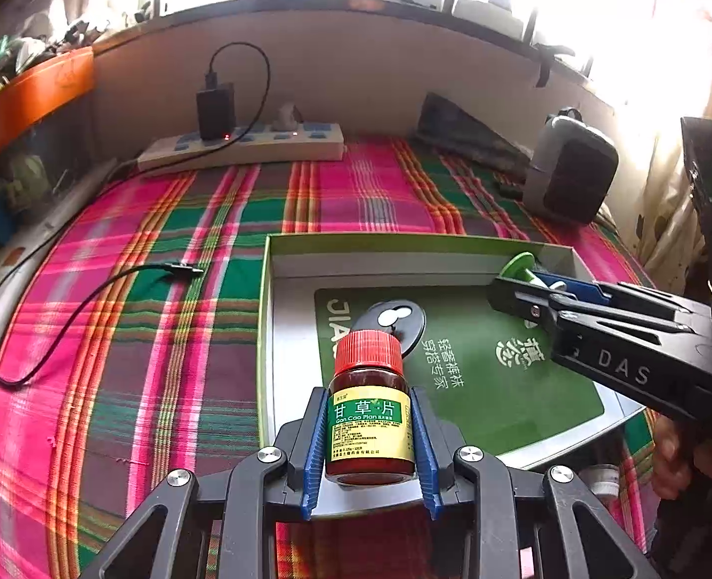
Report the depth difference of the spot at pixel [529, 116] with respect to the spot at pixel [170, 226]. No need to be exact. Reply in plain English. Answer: by 16 cm
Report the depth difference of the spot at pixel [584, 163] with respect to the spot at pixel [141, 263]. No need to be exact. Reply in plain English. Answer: by 6 cm
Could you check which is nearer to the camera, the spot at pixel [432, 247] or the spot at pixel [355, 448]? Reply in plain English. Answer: The spot at pixel [355, 448] is closer.
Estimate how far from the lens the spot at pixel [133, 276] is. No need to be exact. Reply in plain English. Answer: 19 cm.
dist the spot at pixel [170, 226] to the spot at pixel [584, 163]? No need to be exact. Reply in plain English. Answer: ~43 cm
